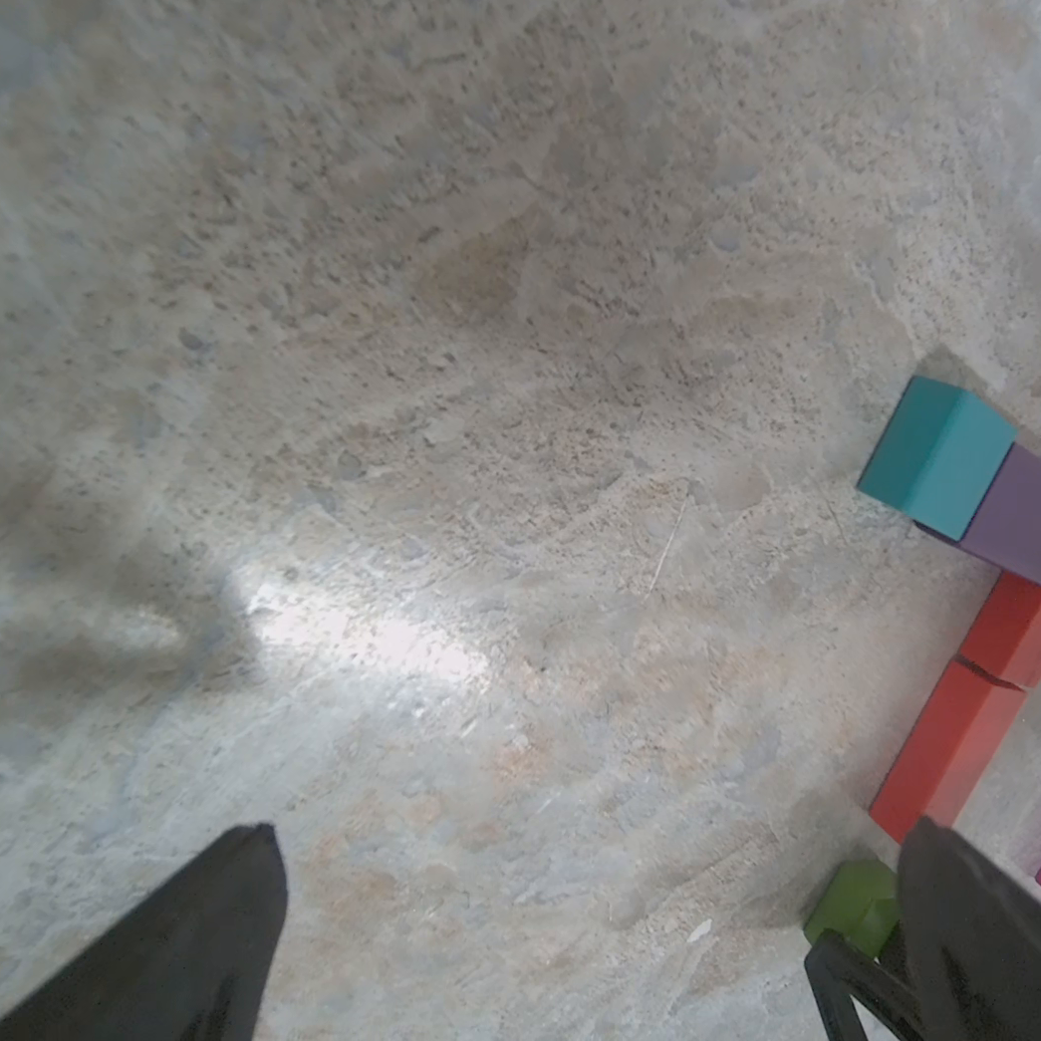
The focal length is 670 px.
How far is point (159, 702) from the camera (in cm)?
10.4
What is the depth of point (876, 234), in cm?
14.1
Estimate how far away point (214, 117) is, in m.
0.083
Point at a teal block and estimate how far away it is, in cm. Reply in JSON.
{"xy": [947, 440], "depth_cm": 15.4}
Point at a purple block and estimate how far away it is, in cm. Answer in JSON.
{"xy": [1033, 511], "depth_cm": 18.3}
